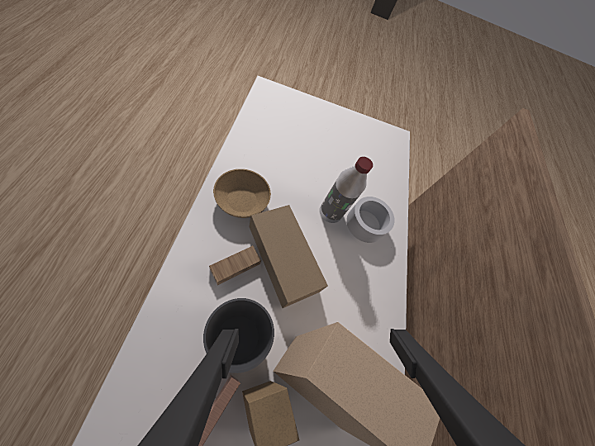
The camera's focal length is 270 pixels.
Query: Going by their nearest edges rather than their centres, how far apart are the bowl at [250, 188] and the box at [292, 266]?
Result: 0.2 inches
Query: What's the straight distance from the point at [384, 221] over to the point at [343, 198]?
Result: 6.3 inches
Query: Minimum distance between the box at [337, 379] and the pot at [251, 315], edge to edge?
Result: 1.3 inches
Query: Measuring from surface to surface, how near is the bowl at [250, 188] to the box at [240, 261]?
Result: 2.4 inches
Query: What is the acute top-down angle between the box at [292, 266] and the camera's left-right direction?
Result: 65 deg
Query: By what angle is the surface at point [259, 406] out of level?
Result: 0 deg
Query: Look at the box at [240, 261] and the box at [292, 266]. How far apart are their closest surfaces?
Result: 0.3 inches
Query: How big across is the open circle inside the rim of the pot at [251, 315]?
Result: 3.9 inches
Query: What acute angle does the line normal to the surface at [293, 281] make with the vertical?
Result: 0 deg
